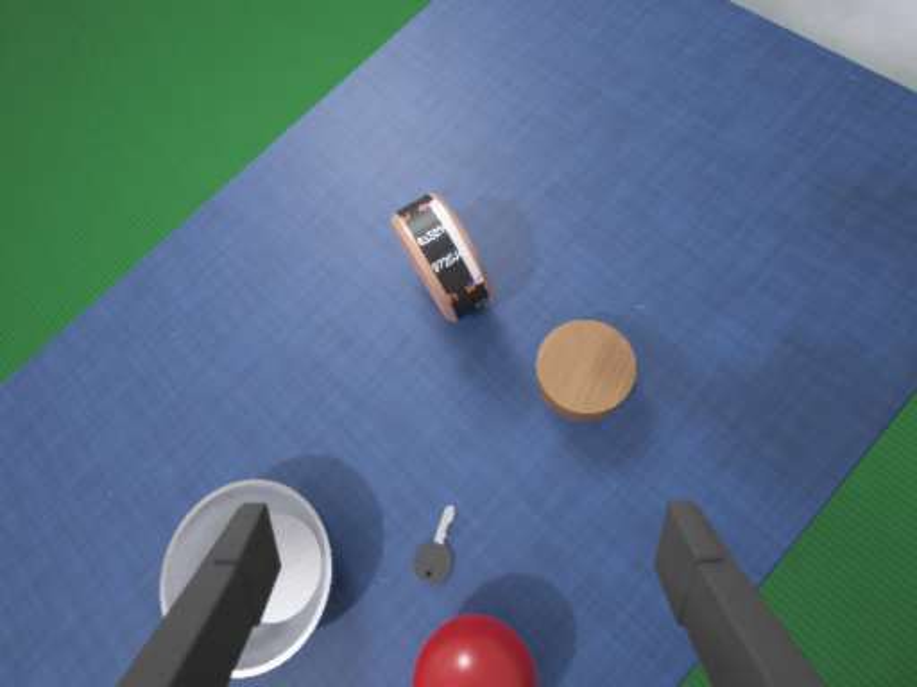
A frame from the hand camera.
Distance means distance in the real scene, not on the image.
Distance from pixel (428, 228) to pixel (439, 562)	21.4 cm
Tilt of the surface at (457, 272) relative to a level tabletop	45°
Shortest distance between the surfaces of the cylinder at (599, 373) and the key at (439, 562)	9.3 cm
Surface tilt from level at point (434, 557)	0°
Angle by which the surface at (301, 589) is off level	1°
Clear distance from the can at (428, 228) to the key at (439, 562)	12.4 cm
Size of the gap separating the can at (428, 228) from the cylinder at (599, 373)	4.5 cm
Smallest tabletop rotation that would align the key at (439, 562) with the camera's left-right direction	70°
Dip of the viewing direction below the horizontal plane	70°
